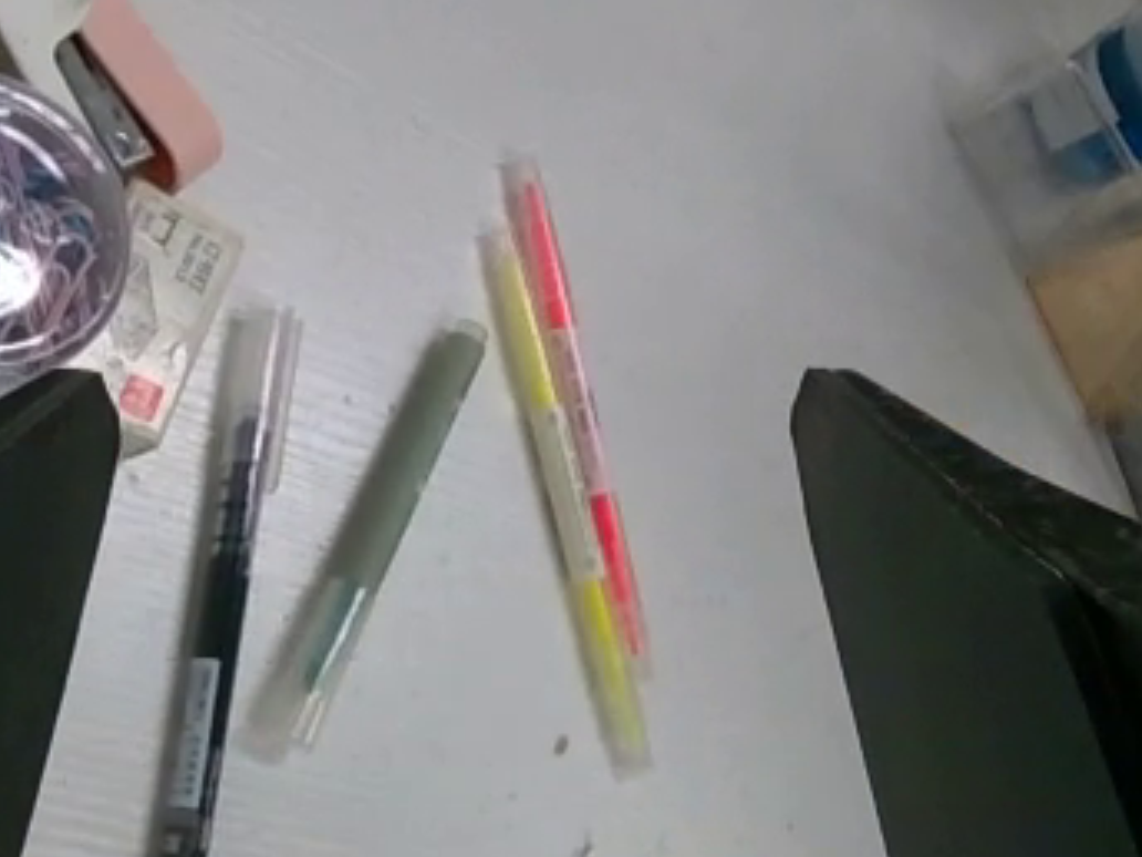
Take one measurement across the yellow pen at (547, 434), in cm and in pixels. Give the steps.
Physical span: about 15.4 cm
Opposite edges: (494, 229), (636, 772)
Span in pixels = sqrt((636 - 494)^2 + (772 - 229)^2) = 561 px
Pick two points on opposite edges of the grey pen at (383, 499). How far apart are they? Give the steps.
Physical span: about 11.7 cm
Opposite edges: (273, 752), (461, 323)
Span in pixels = sqrt((461 - 273)^2 + (752 - 323)^2) = 468 px
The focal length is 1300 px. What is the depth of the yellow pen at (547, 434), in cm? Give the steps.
Depth = focal length * physical span / span in pixels = 1300 * 15.4 / 561 = 35.7 cm
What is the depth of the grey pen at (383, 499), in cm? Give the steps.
Depth = focal length * physical span / span in pixels = 1300 * 11.7 / 468 = 32.5 cm
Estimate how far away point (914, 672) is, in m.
0.11
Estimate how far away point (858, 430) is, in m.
0.12
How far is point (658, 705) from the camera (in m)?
0.36
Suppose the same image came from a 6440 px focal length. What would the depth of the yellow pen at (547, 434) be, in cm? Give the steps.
Depth = focal length * physical span / span in pixels = 6440 * 15.4 / 561 = 176.8 cm
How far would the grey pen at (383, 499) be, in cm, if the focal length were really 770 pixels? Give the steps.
Depth = focal length * physical span / span in pixels = 770 * 11.7 / 468 = 19.2 cm
